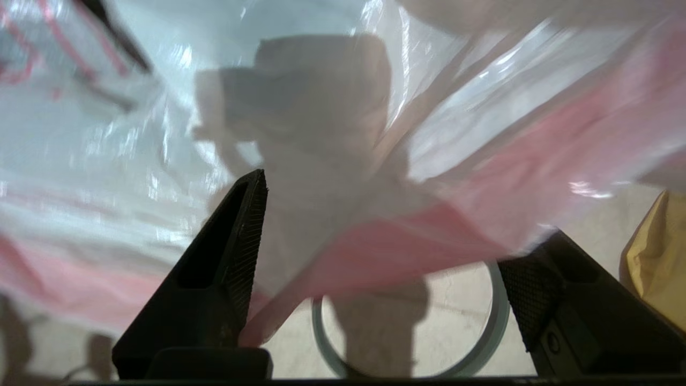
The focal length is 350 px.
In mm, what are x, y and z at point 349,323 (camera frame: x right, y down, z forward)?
(8, 160, 446)

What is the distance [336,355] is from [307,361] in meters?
0.04

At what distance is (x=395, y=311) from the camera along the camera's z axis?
0.45 metres

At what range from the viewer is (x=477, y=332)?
1.524ft

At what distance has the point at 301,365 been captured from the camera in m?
0.45

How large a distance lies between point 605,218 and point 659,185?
0.270ft

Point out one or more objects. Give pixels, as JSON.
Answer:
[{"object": "pink band", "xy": [407, 240]}]

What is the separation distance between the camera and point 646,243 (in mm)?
447

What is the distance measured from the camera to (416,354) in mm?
462

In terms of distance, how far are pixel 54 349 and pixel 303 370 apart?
1.002ft

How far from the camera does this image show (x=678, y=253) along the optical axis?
40.5cm

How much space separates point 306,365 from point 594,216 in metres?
0.43

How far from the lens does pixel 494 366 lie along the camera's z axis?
1.562 feet

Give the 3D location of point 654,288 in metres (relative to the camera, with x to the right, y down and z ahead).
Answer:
(0.390, 0.111, 0.424)

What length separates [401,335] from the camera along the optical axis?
0.46 meters
